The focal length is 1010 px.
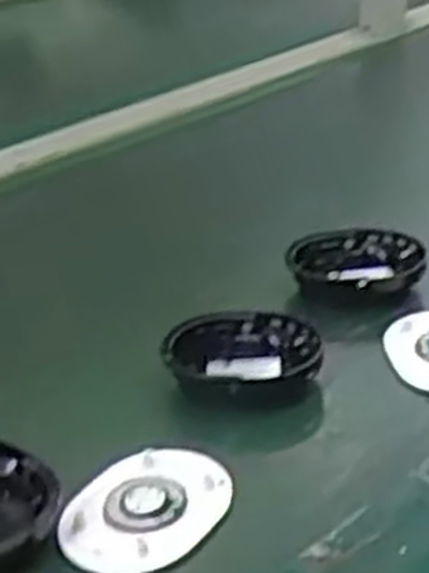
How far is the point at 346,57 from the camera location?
3.605 ft

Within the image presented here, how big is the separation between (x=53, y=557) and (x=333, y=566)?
0.423ft

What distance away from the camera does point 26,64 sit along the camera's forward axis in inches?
53.95

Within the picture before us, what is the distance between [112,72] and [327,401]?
0.953 m

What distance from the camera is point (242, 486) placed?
490 mm

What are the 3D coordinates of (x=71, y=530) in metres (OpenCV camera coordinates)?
(-0.068, 0.115, 0.471)

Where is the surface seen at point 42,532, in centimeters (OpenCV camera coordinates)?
(-8.1, 11.6, 47.2)

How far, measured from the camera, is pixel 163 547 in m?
0.458

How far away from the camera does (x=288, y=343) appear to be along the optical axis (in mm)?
595

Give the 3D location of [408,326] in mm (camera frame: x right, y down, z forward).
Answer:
(119, 24, 611)

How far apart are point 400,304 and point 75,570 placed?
28.1cm

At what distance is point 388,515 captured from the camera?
1.496 feet

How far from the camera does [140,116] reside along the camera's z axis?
0.951 metres

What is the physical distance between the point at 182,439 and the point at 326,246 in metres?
0.200

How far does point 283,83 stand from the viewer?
40.37 inches

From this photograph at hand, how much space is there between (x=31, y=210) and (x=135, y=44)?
0.606 metres

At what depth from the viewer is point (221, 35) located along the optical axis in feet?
4.791

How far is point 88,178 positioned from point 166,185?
8.2 centimetres
